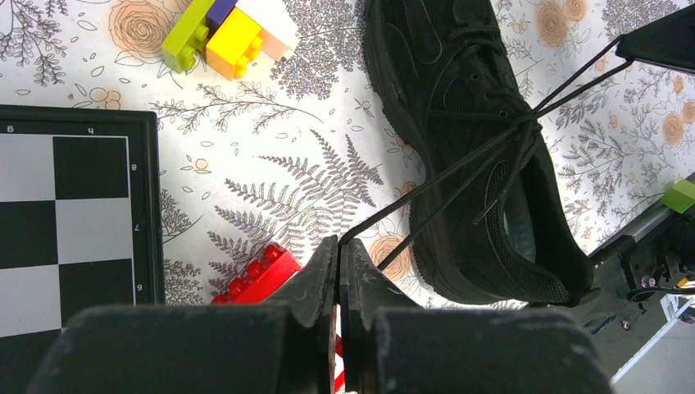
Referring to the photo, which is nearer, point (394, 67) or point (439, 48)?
point (439, 48)

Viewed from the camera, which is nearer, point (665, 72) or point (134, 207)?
point (134, 207)

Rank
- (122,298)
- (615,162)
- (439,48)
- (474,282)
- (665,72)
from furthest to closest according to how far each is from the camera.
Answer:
(665,72) → (615,162) → (474,282) → (439,48) → (122,298)

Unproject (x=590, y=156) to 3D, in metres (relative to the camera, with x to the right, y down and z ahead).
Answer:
(0.258, -0.047, 0.373)

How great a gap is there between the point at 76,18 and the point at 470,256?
29.1 centimetres

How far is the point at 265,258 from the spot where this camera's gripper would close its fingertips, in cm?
9.9

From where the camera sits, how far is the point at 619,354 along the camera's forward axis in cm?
38.1

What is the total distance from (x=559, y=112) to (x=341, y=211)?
0.837ft

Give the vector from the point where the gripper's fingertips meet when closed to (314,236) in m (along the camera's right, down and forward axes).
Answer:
(-0.024, 0.008, 0.117)

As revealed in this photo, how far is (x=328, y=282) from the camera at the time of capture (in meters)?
0.09

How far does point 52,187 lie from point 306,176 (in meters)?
0.15

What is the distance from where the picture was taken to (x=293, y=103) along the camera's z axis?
0.853 feet

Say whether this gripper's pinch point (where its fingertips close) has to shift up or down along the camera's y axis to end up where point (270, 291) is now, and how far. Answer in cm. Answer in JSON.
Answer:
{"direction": "down", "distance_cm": 3.8}

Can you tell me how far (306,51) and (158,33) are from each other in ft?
0.32

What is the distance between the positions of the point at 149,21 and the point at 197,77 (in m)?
0.04

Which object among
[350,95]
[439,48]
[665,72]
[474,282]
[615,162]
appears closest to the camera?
[439,48]

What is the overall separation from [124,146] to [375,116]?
176 millimetres

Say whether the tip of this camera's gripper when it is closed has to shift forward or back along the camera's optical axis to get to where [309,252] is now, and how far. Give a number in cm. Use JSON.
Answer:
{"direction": "forward", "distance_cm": 11.6}

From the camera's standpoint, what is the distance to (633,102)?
1.304ft

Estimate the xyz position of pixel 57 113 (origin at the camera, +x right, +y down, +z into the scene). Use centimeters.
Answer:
(-16.1, -4.8, 19.2)

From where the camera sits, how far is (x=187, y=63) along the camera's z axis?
0.725 ft

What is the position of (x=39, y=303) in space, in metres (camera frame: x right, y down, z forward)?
(-0.168, 0.056, 0.190)

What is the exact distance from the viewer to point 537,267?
0.708 ft

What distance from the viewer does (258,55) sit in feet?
0.82

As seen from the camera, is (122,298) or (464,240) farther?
(464,240)

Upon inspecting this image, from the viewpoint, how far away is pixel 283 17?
0.740 feet

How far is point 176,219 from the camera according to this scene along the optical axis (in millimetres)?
233
